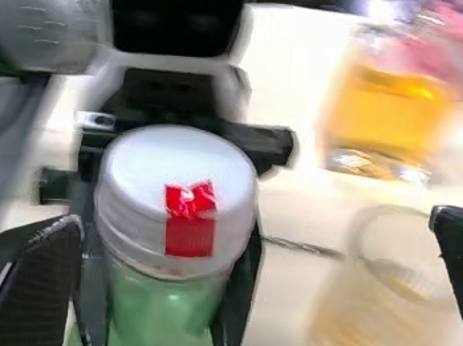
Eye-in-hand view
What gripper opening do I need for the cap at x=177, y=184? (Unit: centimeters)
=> 3.6
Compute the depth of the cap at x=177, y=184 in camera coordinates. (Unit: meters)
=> 0.112
